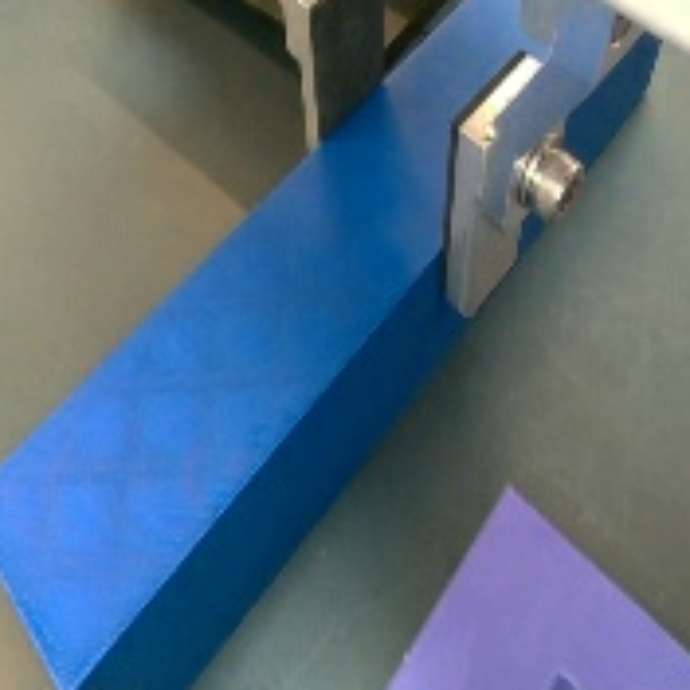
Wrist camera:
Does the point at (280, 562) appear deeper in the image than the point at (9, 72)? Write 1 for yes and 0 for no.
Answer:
0
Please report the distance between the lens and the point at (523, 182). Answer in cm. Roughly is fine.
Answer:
11 centimetres
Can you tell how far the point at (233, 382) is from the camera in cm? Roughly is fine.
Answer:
12 centimetres
